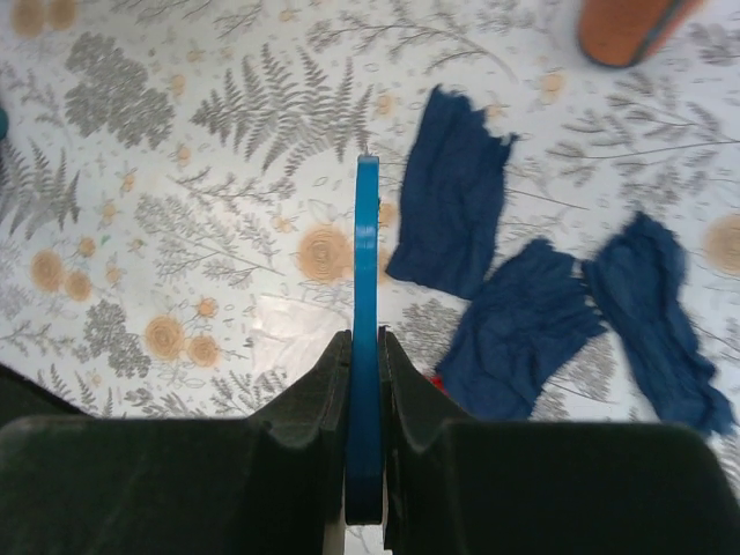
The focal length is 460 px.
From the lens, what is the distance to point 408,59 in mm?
327

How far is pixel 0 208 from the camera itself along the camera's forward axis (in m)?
0.45

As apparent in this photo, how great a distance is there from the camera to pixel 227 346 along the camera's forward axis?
39.0 centimetres

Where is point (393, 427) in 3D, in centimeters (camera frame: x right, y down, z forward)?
(0.4, 2.4, 7.5)

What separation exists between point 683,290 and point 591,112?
0.430ft

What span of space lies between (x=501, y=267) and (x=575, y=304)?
55 mm

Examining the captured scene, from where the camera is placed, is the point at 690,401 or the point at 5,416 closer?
the point at 690,401

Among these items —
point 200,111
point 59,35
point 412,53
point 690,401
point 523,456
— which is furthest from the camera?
point 59,35

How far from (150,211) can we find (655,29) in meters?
0.39

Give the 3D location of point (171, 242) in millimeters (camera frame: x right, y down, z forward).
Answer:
(-174, -35, 396)

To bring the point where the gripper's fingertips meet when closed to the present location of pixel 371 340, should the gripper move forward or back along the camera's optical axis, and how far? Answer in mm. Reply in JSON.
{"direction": "back", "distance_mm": 24}

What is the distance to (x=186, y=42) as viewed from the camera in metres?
0.38

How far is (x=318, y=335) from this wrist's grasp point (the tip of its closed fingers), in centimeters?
21.8

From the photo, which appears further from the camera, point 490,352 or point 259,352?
point 259,352

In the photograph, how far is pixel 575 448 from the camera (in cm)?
3.3

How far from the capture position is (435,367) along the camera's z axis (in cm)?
33.8

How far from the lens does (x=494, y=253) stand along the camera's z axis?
1.045ft

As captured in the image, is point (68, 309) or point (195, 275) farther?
point (68, 309)

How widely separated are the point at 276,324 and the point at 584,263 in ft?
0.77

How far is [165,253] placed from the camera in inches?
15.68

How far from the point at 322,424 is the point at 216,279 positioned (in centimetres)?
33.5

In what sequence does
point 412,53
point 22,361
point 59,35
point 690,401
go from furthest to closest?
point 22,361, point 59,35, point 412,53, point 690,401

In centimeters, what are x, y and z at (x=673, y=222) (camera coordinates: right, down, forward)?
(19.6, -3.9, 29.0)

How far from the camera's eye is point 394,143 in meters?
0.34

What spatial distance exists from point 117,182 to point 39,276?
5.24 inches

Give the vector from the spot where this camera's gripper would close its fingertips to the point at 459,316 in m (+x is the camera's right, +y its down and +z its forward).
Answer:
(0.067, 0.006, 0.184)

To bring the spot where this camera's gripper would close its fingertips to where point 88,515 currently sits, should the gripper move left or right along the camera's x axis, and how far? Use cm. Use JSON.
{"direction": "left", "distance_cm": 1.7}
